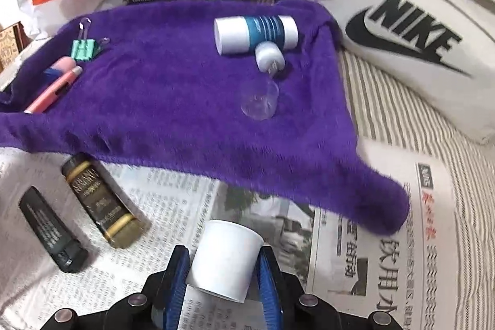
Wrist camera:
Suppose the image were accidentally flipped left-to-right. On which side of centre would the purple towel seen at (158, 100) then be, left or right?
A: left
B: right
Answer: B
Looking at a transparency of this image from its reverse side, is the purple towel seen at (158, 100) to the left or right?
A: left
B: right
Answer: B
